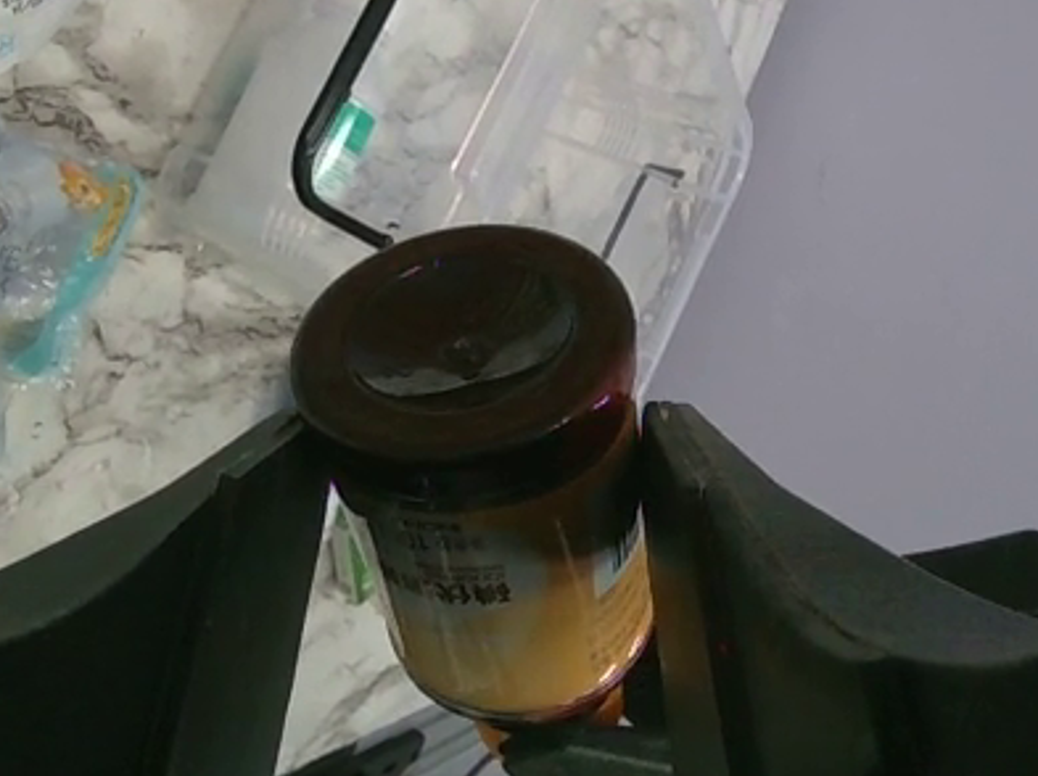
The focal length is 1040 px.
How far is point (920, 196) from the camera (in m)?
0.843
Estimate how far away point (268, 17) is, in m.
0.352
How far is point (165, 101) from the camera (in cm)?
33.2
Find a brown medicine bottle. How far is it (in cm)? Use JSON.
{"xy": [463, 368], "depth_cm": 12.8}
